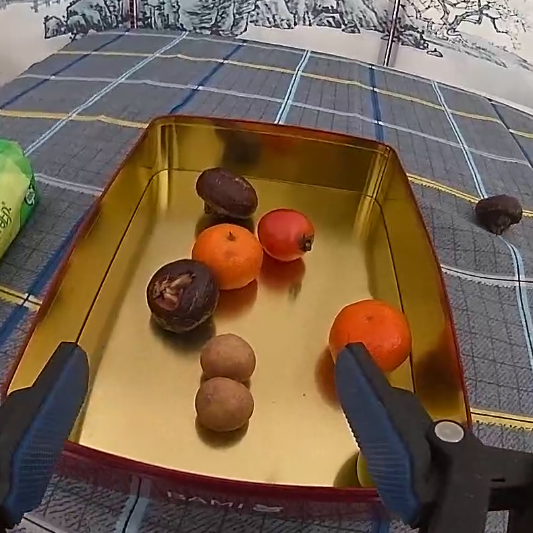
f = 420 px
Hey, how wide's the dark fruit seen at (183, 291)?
3.5 centimetres
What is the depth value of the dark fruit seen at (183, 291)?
19.8 centimetres
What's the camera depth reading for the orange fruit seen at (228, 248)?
21.7 centimetres
